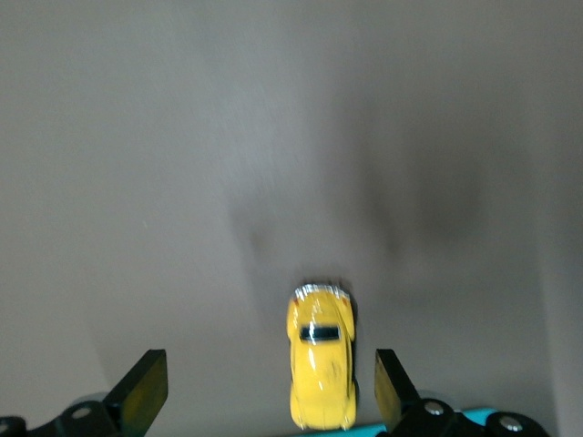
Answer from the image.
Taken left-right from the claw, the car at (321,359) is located 2.7 cm right.
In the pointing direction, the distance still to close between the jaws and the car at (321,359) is 5.5 cm.
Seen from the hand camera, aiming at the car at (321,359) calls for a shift down.
